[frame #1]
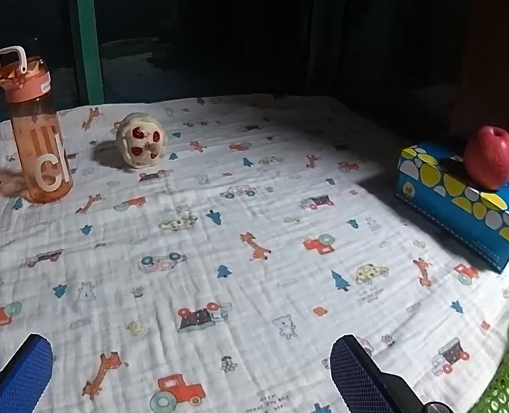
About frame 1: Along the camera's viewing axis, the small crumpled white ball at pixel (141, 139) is 50.7 centimeters out.
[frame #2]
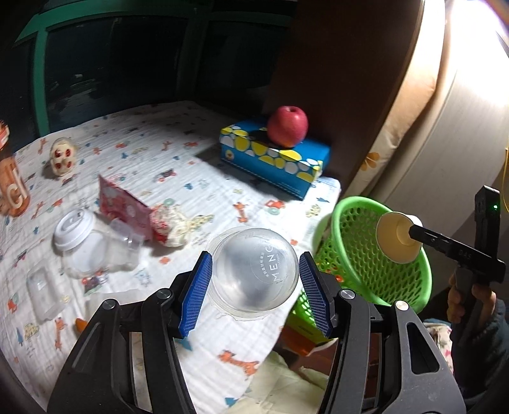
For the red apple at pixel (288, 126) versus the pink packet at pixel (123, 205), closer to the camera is the pink packet.
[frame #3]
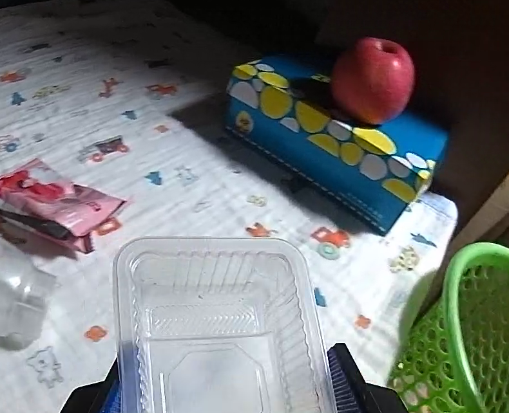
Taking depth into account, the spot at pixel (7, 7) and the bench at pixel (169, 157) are 47.9 centimeters apart.
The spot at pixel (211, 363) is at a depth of 11.8 centimeters.
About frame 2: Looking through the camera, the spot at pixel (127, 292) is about 20.0 centimeters away.
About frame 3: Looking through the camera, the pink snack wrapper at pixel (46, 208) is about 25.8 centimeters away.
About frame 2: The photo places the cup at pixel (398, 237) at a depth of 22.2 centimeters.
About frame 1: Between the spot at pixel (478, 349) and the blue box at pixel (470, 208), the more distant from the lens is the blue box at pixel (470, 208).
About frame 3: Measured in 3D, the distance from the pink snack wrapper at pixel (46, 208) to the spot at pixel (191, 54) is 41.7 centimeters.
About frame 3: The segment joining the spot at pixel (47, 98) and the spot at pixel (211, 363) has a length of 41.5 centimeters.
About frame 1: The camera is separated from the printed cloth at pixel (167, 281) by 34.7 centimeters.
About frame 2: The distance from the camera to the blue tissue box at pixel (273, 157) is 37.5 centimeters.
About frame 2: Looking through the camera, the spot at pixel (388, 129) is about 57.7 centimeters away.
